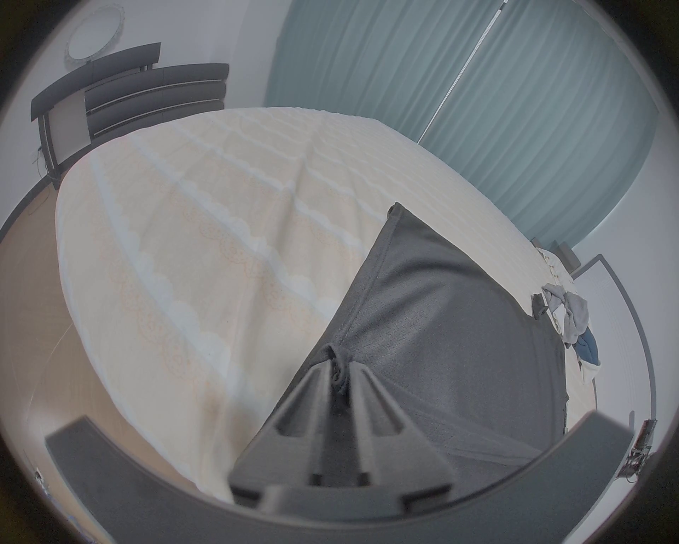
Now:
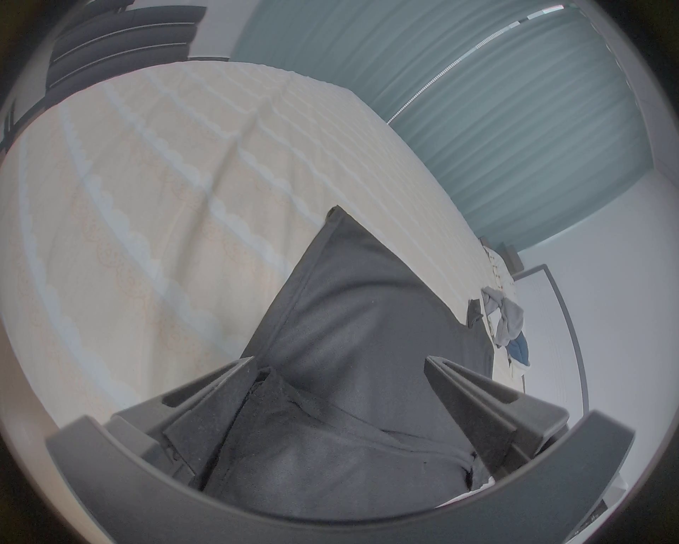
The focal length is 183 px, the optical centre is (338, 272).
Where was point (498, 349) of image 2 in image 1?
[567, 348]
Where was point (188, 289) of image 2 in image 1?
[285, 259]
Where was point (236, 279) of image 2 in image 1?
[324, 255]
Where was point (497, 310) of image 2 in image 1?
[561, 306]
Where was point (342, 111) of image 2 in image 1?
[376, 137]
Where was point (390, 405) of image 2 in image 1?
[474, 380]
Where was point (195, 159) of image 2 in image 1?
[274, 173]
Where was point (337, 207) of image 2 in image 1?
[396, 204]
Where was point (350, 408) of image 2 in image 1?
[438, 375]
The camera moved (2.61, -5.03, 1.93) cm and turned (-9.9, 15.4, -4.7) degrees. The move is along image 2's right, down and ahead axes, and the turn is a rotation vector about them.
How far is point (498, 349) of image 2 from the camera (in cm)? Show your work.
In image 1: (567, 348)
Lens distortion: too large to triangulate
Depth ≈ 53.6 cm
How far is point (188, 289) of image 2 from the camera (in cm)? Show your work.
In image 1: (285, 259)
Lens distortion: too large to triangulate
Depth ≈ 10.3 cm
